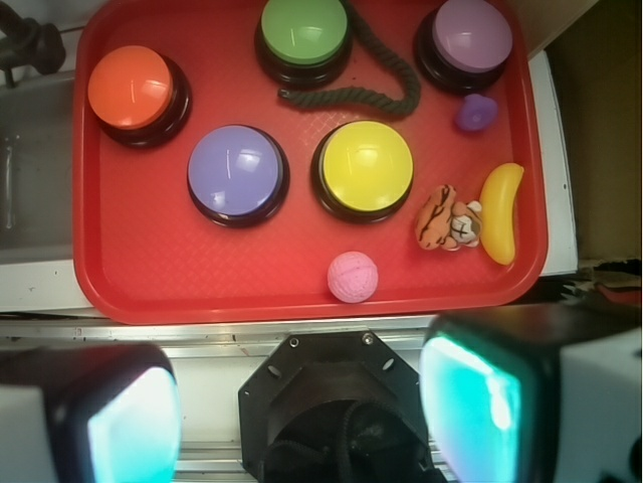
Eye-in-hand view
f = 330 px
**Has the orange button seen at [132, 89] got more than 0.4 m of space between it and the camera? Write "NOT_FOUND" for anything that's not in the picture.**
No.

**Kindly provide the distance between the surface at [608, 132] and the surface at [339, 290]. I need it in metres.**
~0.275 m

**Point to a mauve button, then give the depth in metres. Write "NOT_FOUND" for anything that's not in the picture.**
[473, 35], 0.264 m

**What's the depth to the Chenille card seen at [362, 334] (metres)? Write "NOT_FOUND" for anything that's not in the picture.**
NOT_FOUND

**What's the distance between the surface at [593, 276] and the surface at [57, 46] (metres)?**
The distance is about 0.553 m.

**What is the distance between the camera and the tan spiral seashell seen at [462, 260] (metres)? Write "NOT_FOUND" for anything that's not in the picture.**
NOT_FOUND

